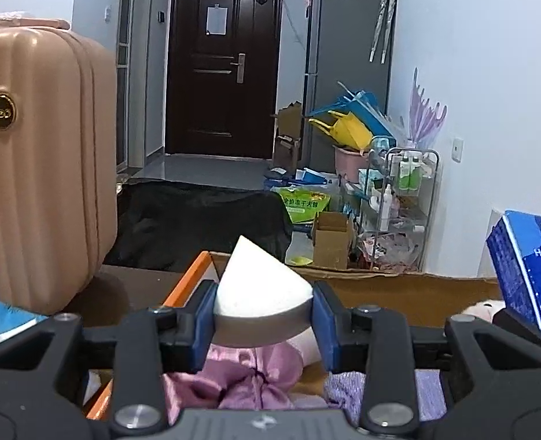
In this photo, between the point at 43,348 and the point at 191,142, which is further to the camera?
the point at 191,142

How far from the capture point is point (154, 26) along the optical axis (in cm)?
380.5

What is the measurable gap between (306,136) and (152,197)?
1878mm

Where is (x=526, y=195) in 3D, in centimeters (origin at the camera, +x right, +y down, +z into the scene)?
(76.2, -5.7, 112.9)

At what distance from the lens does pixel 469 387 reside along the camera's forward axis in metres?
0.070

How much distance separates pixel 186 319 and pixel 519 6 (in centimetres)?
145.8

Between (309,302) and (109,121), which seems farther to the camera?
(109,121)

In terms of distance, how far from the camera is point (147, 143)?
413.2 centimetres

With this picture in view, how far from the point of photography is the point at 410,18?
7.355 ft

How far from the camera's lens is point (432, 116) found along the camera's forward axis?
1.934m

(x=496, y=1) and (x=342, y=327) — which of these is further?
(x=496, y=1)

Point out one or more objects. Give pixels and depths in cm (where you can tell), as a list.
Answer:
- orange cardboard box (194, 271)
- white wedge-shaped sponge (262, 304): 13.3 cm
- white plush toy (479, 310)
- pink satin cloth (245, 371): 19.0 cm

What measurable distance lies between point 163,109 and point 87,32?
6.751ft

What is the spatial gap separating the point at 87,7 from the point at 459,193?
2.405 meters

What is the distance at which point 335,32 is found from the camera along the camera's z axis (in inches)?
103.62

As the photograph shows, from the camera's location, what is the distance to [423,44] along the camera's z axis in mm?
2042

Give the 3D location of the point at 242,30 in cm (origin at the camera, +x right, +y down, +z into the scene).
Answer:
(-29.2, -198.9, 425.3)

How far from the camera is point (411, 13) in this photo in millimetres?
2216
